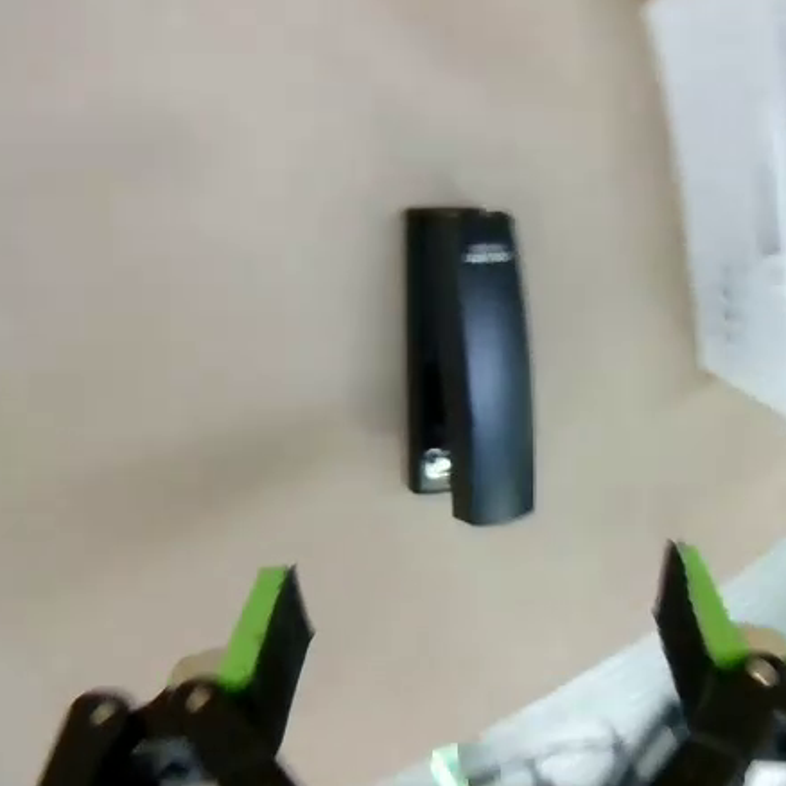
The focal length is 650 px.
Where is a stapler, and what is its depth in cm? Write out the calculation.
Location: (469, 365)
Opposite edges: (466, 208), (472, 524)
Span in pixels = √((472 − 466)² + (524 − 208)²) = 316 px
True span ≈ 11.5 cm
Distance from the camera = focal length × true span / span in pixels = 650 × 11.5 / 316 = 23.7 cm
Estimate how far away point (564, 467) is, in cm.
31.9
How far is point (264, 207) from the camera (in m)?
0.220
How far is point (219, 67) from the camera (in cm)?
19.7
